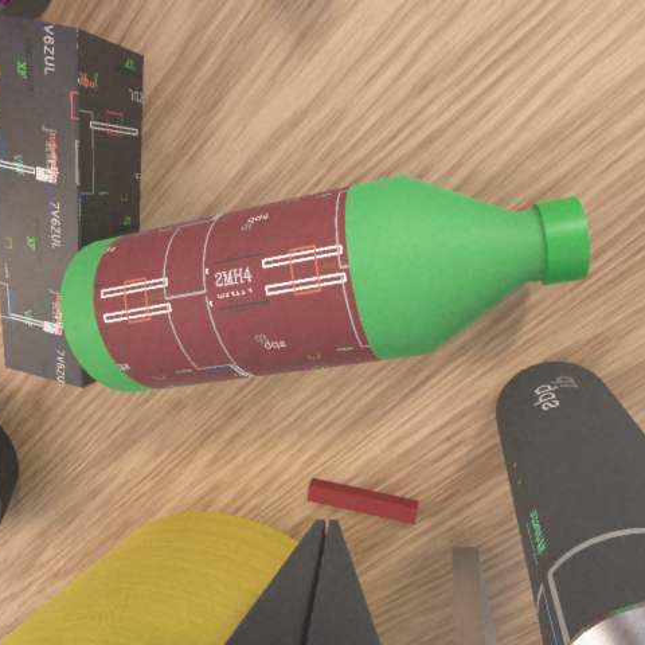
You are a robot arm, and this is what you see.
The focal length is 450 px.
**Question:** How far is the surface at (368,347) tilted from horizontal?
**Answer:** about 39 deg

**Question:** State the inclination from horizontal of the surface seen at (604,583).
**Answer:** about 90 deg

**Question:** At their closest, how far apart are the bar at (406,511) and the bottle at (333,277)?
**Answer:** about 8 cm

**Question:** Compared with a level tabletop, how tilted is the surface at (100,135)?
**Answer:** about 90 deg

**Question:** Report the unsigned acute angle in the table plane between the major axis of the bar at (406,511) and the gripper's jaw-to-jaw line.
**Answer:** about 7 deg

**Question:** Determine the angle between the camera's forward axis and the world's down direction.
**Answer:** about 23 deg

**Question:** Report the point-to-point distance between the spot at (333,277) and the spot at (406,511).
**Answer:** about 15 cm

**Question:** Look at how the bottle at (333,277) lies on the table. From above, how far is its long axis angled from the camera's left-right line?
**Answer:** about 13 deg

